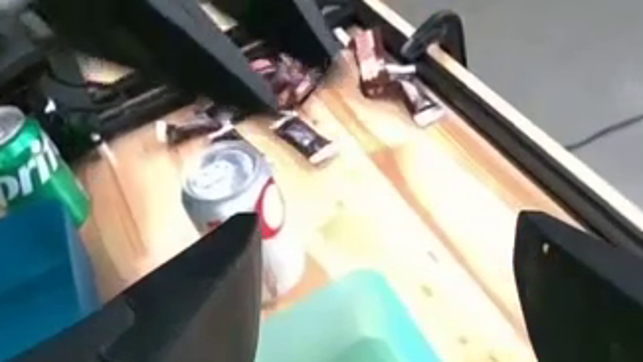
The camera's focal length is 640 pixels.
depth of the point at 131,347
6.4 cm
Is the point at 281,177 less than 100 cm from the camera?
yes
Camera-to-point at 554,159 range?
52.4 cm
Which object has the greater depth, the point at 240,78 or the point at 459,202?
the point at 459,202
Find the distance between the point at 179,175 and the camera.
62.3 cm
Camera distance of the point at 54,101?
64.0 cm
